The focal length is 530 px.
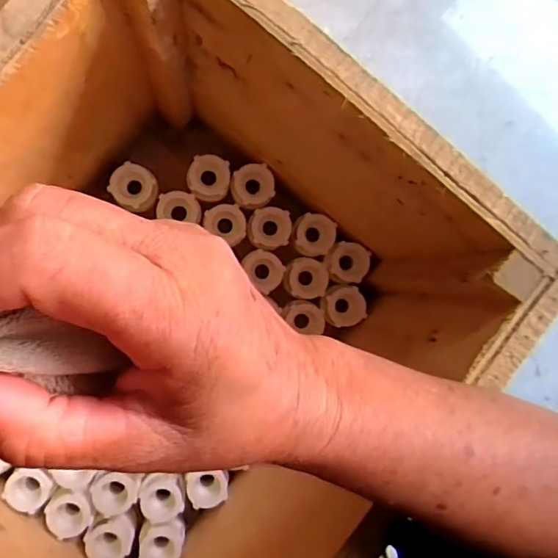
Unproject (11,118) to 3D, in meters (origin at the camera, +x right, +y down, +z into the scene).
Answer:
(-0.140, -0.084, 0.275)

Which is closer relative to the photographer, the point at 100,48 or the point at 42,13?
the point at 42,13

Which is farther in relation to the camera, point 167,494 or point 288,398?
point 167,494

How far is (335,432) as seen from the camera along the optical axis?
0.189 m

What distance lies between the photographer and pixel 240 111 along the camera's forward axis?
41.0 centimetres

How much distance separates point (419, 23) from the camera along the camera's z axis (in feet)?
1.873

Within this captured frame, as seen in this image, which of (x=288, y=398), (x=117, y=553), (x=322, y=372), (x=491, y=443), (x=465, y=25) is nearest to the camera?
(x=288, y=398)

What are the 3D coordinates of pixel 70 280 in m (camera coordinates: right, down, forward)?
(-0.047, 0.000, 0.119)

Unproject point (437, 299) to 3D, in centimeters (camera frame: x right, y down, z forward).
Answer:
(11.1, 1.5, 36.9)

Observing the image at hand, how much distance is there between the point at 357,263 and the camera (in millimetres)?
504

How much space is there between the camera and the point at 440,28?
22.53 inches

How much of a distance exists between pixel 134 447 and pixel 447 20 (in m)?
0.579

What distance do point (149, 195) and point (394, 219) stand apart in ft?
0.698

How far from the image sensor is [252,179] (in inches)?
19.56

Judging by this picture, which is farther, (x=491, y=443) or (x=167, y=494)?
(x=167, y=494)

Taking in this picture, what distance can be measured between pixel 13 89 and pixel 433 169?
0.216 m

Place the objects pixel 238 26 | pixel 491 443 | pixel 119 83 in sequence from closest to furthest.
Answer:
1. pixel 491 443
2. pixel 238 26
3. pixel 119 83

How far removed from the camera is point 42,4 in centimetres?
24.8

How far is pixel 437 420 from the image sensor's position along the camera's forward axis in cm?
21.5

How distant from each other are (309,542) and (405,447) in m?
0.139

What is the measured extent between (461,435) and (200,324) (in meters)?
0.137

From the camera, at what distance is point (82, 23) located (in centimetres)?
27.4

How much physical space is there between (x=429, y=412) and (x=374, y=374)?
29 millimetres
